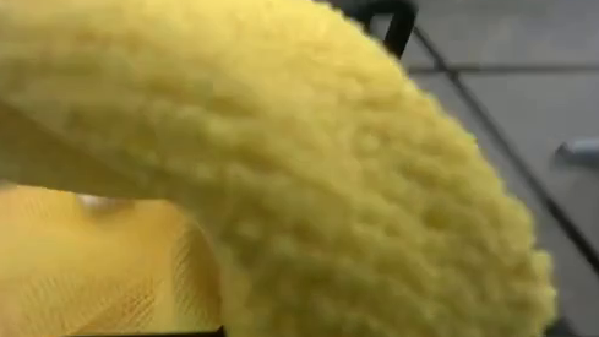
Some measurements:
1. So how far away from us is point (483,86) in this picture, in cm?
About 204.9 centimeters.
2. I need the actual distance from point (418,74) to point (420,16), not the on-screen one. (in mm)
About 638 millimeters.
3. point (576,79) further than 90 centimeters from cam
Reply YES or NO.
YES.
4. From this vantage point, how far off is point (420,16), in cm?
About 246.3 centimeters.
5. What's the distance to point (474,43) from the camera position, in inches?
About 92.0 inches.
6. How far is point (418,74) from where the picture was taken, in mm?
About 2031 millimeters.
